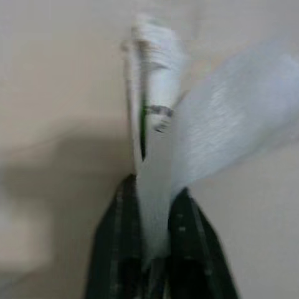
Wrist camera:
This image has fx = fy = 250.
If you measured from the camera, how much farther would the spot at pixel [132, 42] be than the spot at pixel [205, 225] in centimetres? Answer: 2.9 centimeters
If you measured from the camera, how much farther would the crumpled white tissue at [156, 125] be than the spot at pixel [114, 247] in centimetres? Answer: 2.7 centimeters
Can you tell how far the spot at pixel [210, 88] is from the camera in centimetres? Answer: 9.6 centimeters
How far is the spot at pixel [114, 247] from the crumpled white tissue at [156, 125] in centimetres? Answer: 4.3 centimeters
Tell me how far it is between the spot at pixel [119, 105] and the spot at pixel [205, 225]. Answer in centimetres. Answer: 5.9 centimeters
